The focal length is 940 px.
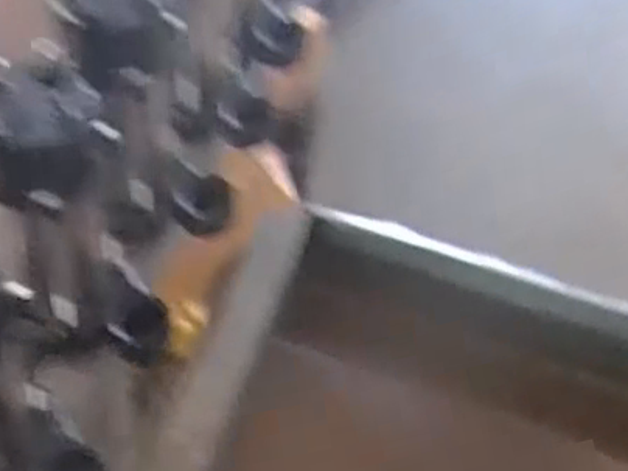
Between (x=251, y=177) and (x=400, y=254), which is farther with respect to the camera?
(x=400, y=254)

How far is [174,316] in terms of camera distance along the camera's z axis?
79.7cm

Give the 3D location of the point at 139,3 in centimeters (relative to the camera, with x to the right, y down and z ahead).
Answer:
(-13.3, -17.3, 72.9)

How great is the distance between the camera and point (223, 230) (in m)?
0.86

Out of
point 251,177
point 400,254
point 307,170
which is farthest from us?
point 307,170

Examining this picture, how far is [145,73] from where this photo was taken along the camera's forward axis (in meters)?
0.74

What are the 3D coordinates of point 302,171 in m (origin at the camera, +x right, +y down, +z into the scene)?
(-0.025, -0.121, 1.862)

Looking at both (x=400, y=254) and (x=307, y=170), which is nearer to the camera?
(x=400, y=254)

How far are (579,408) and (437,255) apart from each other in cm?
23.2

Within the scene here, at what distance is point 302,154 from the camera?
1.83 meters

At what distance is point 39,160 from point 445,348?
0.49 m

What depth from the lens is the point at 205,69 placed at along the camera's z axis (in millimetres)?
920

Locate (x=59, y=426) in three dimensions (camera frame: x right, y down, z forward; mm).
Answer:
(-195, 146, 703)

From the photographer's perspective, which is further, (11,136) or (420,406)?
(420,406)

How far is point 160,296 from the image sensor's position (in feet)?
2.72

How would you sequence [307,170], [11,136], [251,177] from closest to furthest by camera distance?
[11,136], [251,177], [307,170]

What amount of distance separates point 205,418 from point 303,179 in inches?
45.73

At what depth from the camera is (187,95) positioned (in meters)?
0.91

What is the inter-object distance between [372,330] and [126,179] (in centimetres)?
32.5

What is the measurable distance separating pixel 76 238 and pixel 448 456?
18.69 inches

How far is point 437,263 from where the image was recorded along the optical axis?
96.4 cm

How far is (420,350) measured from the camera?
3.221 feet

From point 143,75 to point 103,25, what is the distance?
4.7cm
